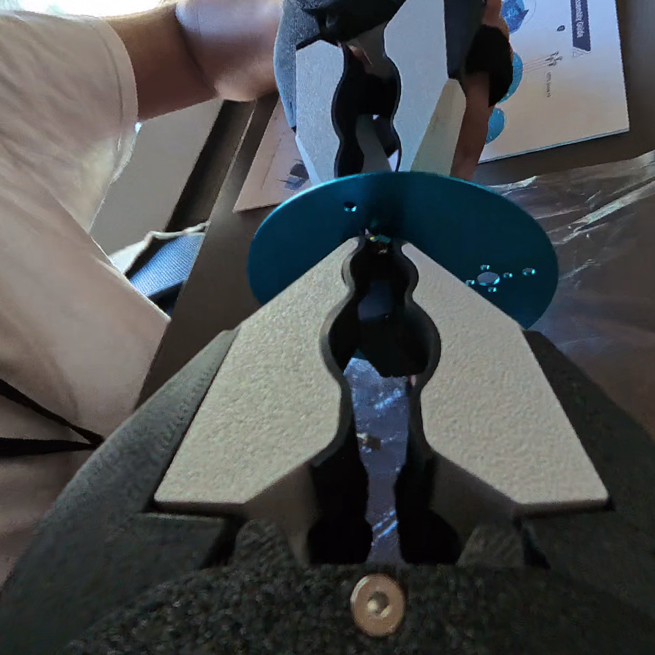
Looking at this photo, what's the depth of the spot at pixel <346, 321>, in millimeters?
102 millimeters
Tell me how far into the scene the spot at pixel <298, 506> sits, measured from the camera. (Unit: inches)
3 inches
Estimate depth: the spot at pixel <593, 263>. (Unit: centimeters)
20 centimeters
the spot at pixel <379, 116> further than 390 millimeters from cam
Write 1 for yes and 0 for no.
0
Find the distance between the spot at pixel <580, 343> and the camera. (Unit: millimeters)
190 millimeters
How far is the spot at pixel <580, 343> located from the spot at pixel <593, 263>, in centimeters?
4 centimeters
